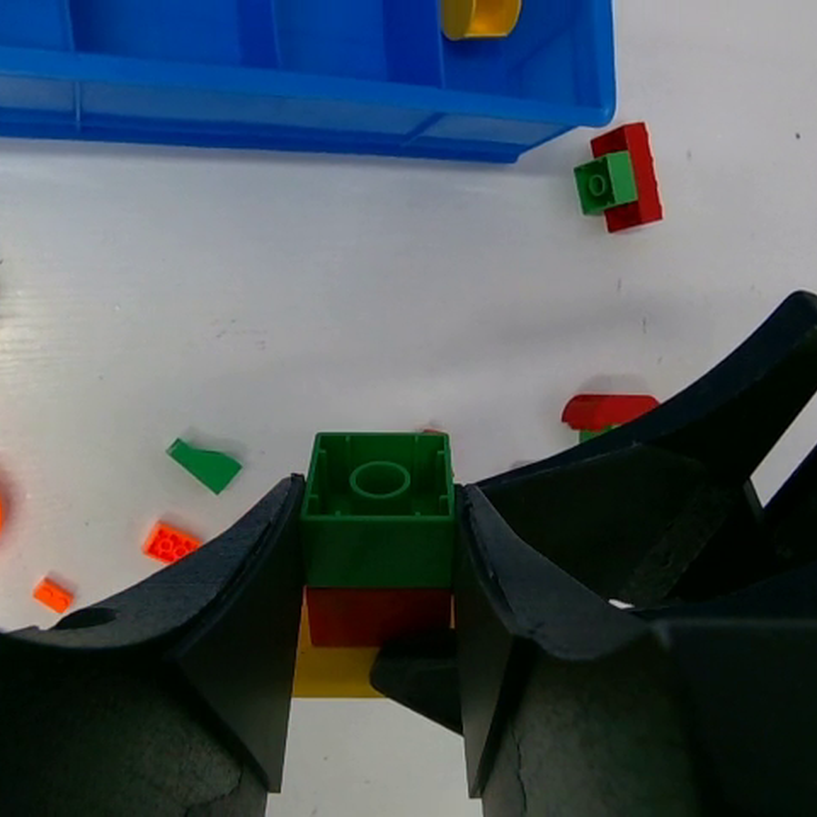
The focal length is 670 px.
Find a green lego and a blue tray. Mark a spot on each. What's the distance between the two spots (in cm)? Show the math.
Green lego: at (378, 518), depth ≈ 13.2 cm
Blue tray: at (279, 75), depth ≈ 26.6 cm
Difference across the image ≈ 16.3 cm
Depth difference = 26.6 − 13.2 = 13.4 cm
Total distance = √(difference across the image² + depth difference²) = √(16.3² + 13.4²) = 21.1 cm
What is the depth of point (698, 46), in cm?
48.7
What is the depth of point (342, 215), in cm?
37.1
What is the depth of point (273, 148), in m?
0.347
